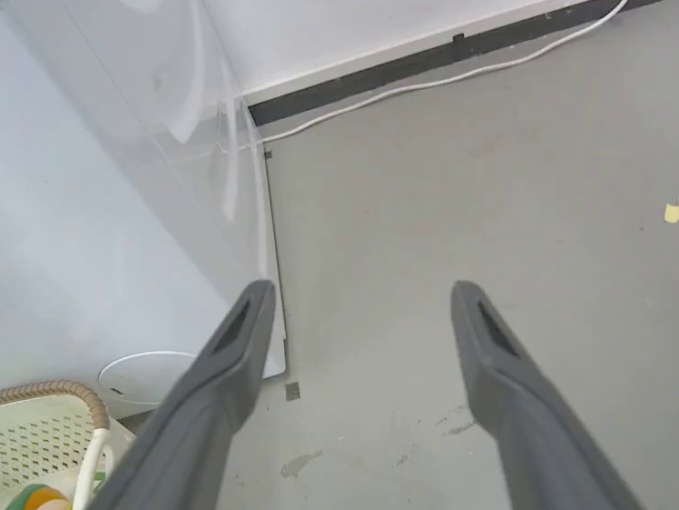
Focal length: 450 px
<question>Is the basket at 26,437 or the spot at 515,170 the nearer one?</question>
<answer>The basket at 26,437.</answer>
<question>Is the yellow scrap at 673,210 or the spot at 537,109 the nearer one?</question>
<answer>The yellow scrap at 673,210.</answer>
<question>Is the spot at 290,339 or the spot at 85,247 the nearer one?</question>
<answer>The spot at 85,247.</answer>
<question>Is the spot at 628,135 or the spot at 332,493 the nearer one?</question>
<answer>The spot at 332,493.</answer>
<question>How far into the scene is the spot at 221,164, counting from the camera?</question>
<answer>19.4 inches.</answer>
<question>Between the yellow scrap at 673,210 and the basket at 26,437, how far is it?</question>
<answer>30.7 inches.</answer>
